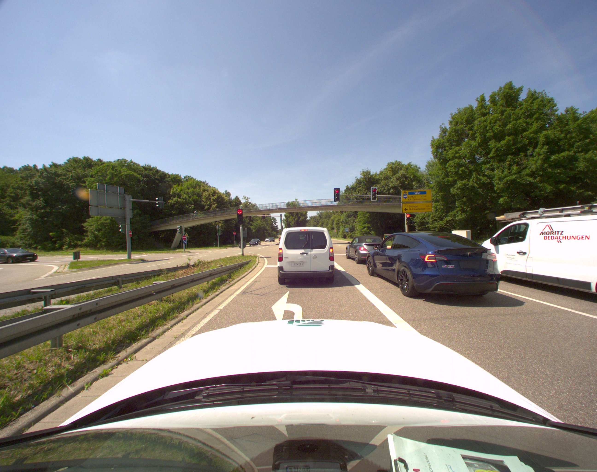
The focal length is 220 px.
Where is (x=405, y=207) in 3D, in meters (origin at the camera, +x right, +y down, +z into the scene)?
(10.37, -2.71, 22.56)

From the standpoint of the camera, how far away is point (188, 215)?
5345cm

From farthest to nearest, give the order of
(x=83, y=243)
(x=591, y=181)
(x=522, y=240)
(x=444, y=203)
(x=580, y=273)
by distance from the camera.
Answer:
1. (x=83, y=243)
2. (x=444, y=203)
3. (x=591, y=181)
4. (x=522, y=240)
5. (x=580, y=273)

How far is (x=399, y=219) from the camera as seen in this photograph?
4769 cm

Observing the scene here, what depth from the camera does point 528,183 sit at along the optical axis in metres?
16.9

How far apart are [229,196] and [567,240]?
7842 centimetres

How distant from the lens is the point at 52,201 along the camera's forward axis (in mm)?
45295

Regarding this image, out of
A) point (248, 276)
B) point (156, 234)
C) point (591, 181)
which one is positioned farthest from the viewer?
point (156, 234)

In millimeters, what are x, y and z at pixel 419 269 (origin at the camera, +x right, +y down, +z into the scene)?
(2604, 768, 4978)

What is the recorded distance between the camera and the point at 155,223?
52.5 m

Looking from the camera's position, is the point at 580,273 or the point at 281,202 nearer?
the point at 580,273

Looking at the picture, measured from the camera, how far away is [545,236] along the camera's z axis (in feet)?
18.6

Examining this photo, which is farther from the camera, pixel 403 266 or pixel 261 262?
pixel 261 262

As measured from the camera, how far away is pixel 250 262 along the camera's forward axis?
12006mm

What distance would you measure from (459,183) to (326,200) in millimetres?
19223

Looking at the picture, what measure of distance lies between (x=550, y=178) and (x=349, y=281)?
21236mm

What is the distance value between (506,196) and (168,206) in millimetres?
57654

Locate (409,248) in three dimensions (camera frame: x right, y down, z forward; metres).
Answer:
(2.71, 0.35, 5.65)

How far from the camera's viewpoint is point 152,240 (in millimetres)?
46509

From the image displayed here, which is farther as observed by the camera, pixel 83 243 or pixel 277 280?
pixel 83 243

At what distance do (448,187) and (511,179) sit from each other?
624 centimetres

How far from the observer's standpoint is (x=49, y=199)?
45.1 m

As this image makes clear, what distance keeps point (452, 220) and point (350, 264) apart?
25.5m
